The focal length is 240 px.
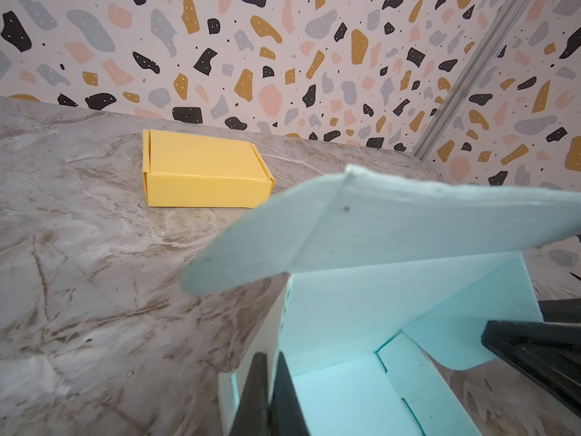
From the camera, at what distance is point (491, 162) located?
25.95 inches

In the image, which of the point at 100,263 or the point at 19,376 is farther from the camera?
the point at 100,263

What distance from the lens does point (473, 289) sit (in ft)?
0.52

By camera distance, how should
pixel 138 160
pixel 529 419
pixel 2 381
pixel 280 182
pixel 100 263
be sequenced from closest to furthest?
pixel 2 381 → pixel 100 263 → pixel 529 419 → pixel 138 160 → pixel 280 182

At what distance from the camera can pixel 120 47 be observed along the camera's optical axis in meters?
0.39

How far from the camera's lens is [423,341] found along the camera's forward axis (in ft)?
0.61

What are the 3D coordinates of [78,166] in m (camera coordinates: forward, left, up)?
(0.284, 0.265, 0.060)

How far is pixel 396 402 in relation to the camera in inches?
7.80

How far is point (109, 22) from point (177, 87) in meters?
0.12

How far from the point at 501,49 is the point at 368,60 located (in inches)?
13.26

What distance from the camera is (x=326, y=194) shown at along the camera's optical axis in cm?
5.5

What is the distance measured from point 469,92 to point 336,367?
30.35 inches

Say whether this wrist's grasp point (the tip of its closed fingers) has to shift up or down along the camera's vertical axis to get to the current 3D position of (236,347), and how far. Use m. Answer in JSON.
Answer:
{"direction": "down", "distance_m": 0.043}

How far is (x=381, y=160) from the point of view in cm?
63.5

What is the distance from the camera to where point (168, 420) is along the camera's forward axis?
0.474 feet

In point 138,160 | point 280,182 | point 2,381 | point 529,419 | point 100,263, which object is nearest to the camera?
point 2,381

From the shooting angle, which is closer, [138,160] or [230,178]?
[230,178]

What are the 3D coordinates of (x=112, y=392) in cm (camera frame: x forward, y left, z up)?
(14.4, 11.6, -10.6)

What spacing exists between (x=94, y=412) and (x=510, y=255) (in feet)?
0.83

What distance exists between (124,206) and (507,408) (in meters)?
0.42

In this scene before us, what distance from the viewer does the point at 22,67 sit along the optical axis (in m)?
0.35

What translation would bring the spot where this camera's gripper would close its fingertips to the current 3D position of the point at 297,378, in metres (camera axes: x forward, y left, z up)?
(0.093, -0.014, -0.060)

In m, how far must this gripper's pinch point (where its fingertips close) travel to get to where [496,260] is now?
0.13

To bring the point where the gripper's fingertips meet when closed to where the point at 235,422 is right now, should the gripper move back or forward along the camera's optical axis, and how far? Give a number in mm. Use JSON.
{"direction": "back", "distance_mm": 30}

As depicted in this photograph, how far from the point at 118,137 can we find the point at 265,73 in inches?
11.79

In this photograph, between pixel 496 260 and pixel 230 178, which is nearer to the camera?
pixel 496 260

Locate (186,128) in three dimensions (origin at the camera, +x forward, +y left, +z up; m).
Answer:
(0.446, 0.195, 0.154)
